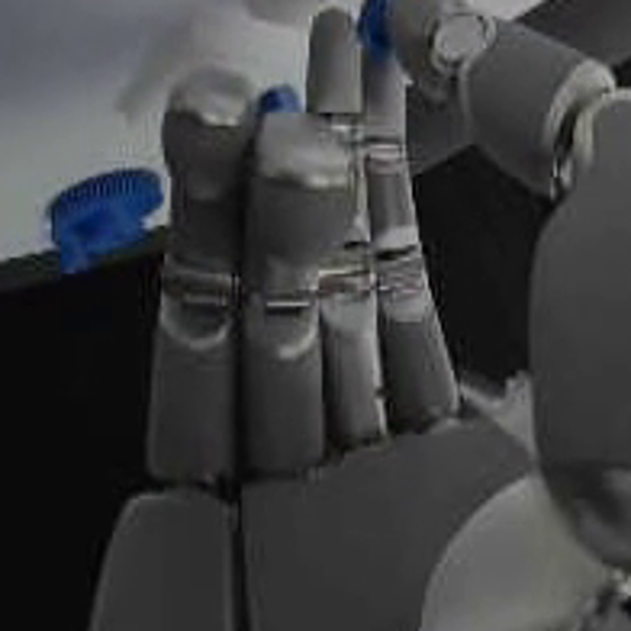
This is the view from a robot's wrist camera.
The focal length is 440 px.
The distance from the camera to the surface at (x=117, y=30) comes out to 11.4 cm.
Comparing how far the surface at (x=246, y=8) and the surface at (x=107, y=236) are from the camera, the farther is the surface at (x=107, y=236).
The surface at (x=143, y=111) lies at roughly 15.2 cm from the camera.
